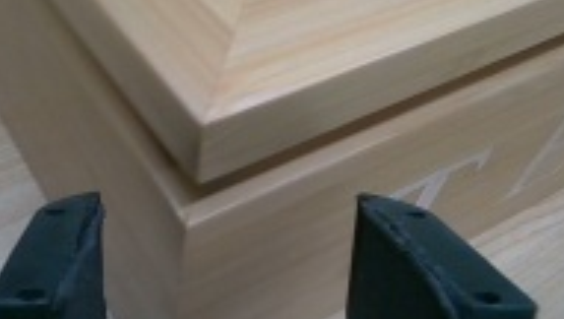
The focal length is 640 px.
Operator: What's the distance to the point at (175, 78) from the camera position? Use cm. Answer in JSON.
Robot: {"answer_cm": 8.7}
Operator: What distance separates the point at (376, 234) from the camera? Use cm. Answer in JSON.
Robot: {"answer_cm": 9.6}
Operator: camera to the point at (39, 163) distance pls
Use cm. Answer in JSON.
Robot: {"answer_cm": 16.6}
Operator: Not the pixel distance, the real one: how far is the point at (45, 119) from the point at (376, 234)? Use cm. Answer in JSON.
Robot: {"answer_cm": 8.6}
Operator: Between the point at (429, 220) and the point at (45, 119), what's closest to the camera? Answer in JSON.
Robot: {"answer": "point at (429, 220)"}
